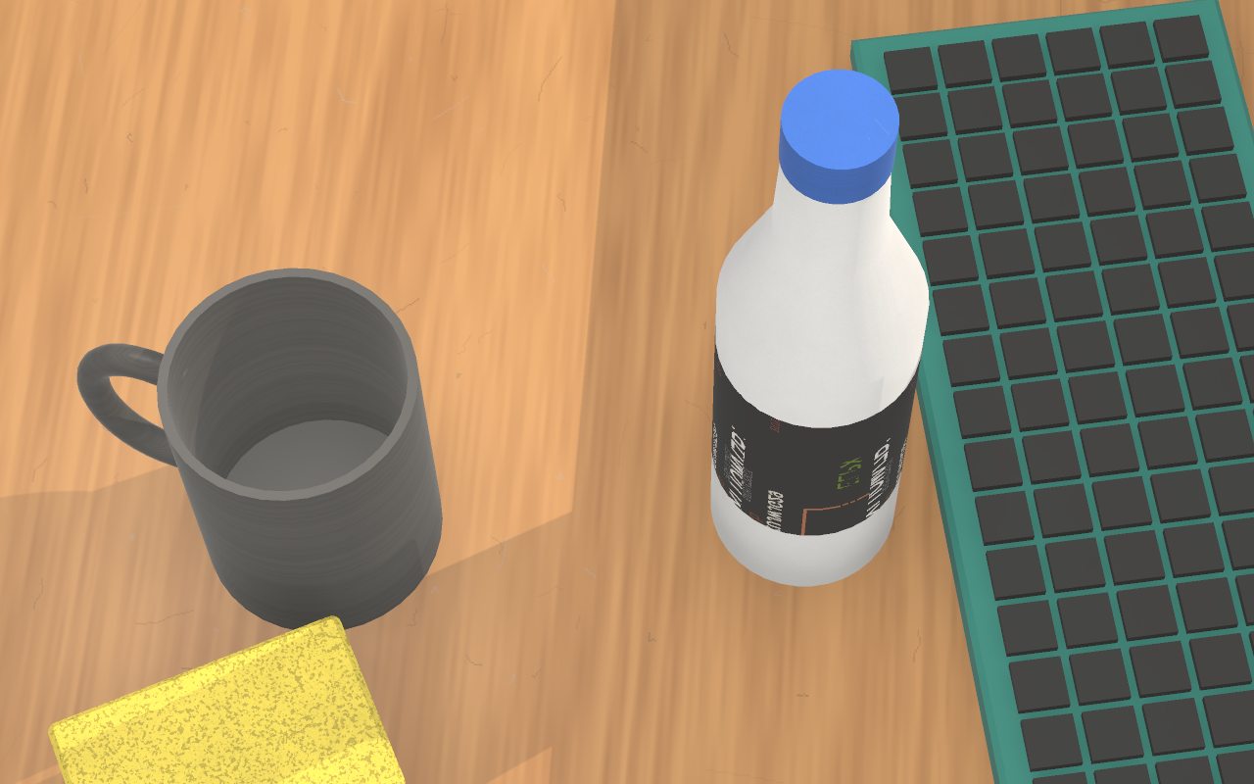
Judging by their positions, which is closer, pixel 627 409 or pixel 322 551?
pixel 322 551

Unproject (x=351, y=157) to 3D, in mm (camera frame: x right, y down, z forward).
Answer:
(-96, -81, 988)

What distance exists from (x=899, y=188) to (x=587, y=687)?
204 millimetres

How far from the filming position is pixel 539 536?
36.27 inches

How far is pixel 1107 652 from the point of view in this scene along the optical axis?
0.882 metres

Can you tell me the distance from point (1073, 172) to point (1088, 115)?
0.022m

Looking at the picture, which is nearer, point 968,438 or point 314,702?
point 314,702

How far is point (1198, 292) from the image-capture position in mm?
939

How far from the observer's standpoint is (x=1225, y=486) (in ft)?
2.977

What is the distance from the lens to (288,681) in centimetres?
85.8

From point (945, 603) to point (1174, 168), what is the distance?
173 millimetres

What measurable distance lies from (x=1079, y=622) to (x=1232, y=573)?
53mm

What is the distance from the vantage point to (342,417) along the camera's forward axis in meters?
0.935

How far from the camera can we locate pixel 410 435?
83.7cm

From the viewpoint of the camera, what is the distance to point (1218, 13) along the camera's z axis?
39.10 inches

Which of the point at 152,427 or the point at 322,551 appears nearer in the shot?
the point at 322,551

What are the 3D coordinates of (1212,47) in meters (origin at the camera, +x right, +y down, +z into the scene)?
(0.203, -0.119, 0.987)
